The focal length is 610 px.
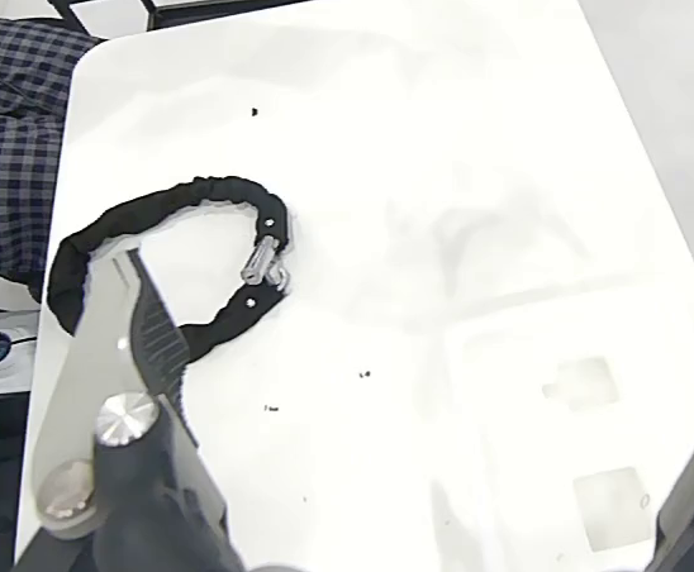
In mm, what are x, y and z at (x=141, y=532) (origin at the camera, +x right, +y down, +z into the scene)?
(-24, 29, 81)

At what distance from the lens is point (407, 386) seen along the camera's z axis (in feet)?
1.701

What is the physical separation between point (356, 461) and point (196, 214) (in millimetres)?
289

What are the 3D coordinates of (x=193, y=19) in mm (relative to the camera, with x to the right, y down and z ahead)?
(-355, -602, 1407)

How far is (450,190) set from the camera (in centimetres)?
58.1

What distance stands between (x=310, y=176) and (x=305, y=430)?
247 millimetres

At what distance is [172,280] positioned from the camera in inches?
23.95

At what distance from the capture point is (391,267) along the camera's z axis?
22.21 inches

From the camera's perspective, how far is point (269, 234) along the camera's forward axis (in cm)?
57.4

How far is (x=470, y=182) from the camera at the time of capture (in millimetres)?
579

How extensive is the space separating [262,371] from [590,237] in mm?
313

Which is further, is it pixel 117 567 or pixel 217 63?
pixel 217 63

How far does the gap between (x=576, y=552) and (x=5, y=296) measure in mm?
934

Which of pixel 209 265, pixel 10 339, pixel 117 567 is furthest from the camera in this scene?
pixel 10 339

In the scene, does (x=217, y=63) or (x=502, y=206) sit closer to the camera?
(x=502, y=206)

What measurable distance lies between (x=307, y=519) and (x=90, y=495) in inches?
16.96

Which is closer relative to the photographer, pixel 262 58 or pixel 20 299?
pixel 262 58

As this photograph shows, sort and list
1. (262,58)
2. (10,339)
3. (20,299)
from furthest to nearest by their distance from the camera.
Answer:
(20,299) → (10,339) → (262,58)

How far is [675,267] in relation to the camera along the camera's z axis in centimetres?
49.4

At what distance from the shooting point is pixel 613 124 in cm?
56.7

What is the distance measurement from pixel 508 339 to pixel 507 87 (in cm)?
29.0

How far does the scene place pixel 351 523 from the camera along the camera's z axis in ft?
1.605

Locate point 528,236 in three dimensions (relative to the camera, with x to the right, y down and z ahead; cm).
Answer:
(16.3, -4.4, 54.4)
